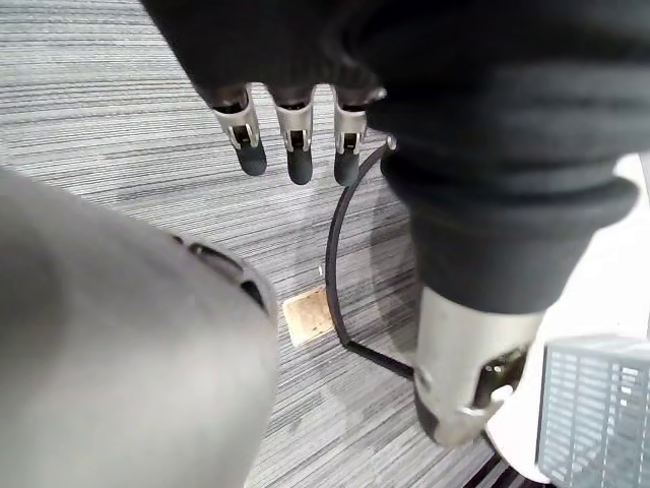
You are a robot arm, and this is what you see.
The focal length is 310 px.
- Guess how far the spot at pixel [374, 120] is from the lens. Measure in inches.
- 2.6 inches.
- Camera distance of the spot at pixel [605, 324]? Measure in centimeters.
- 57.9 centimeters.
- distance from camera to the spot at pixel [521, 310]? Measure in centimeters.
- 6.5 centimeters.
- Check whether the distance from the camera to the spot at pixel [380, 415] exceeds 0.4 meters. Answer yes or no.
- Yes.
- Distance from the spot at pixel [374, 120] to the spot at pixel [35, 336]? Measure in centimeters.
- 11.4 centimeters.
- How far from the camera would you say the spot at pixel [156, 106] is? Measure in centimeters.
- 53.6 centimeters.
